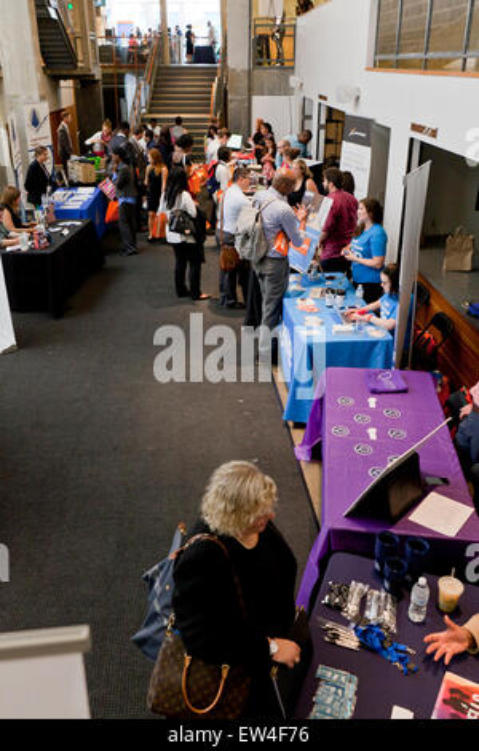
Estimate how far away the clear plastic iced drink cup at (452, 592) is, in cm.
214.3
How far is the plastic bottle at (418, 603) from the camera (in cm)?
212.3
